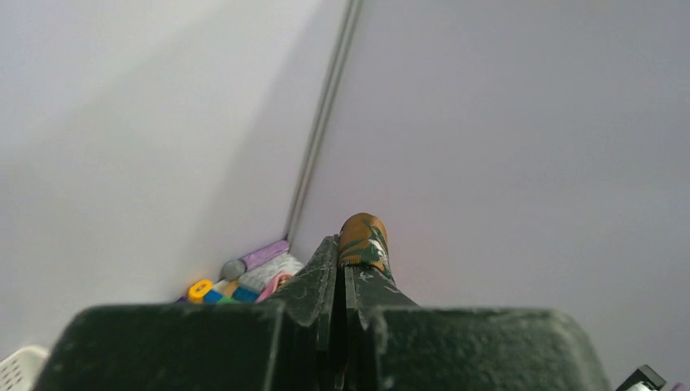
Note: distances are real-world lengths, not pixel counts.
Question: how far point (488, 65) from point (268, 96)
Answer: Around 46.7cm, point to point.

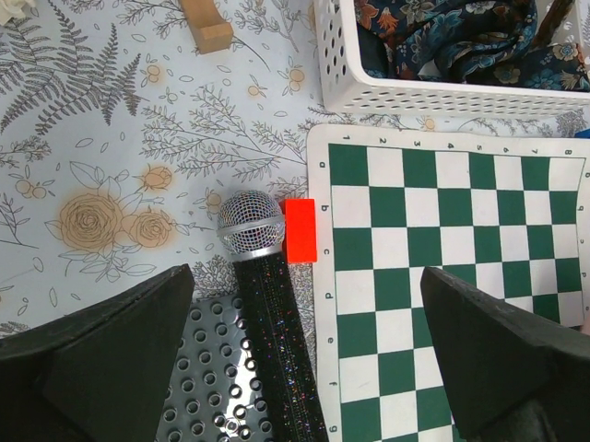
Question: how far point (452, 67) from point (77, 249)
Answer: Around 34.7cm, point to point.

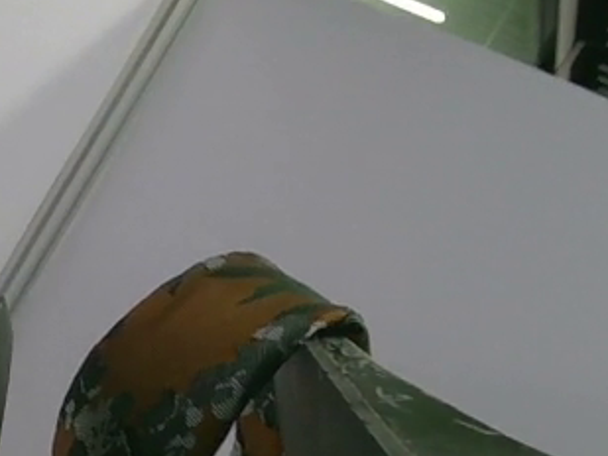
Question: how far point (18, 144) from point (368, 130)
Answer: Around 36.9cm, point to point.

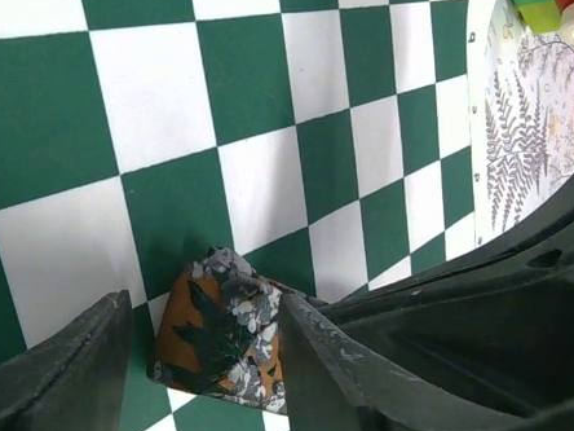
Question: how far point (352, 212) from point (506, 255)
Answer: Around 7.2cm, point to point.

